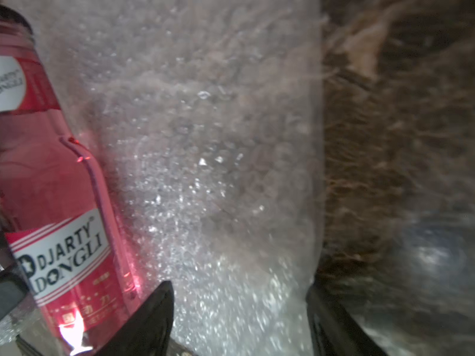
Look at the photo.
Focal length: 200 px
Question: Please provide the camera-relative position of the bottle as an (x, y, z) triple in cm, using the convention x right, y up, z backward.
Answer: [-10.5, -1.1, -11.2]

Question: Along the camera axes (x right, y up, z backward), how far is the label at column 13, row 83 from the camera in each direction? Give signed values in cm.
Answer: [-12.1, 4.7, -10.6]

